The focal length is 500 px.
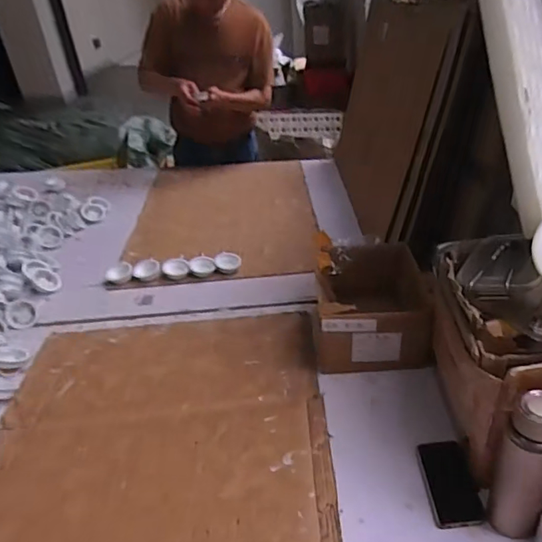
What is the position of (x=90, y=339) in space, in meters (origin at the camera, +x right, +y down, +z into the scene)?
(-0.395, 0.166, 1.217)

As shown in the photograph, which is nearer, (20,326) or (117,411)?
(117,411)

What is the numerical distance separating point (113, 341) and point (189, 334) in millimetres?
165

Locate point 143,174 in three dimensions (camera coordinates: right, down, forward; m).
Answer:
(-0.495, -0.375, 2.270)

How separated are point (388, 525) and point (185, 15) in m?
1.898

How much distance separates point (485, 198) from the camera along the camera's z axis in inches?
44.58

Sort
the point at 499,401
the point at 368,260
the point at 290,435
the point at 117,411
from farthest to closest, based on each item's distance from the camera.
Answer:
the point at 368,260 > the point at 117,411 > the point at 290,435 > the point at 499,401

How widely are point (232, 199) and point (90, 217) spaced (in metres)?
0.474

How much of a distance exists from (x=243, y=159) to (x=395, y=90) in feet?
2.852

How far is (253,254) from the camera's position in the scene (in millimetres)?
1539

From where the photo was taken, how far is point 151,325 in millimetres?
1242

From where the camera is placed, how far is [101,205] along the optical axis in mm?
1916

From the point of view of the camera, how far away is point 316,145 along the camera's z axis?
104.66 inches

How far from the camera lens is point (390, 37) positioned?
5.592ft

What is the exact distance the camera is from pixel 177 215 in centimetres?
181.6

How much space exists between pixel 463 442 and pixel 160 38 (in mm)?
1897

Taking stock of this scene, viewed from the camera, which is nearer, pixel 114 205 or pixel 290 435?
pixel 290 435

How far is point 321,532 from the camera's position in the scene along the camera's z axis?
700 millimetres

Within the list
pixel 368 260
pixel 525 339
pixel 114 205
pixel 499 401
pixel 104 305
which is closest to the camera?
pixel 499 401

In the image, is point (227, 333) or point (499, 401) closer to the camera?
point (499, 401)

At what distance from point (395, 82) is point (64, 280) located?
114.2cm

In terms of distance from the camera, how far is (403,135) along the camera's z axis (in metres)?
1.558

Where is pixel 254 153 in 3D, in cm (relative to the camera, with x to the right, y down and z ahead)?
(-4.5, -49.5, 232.3)
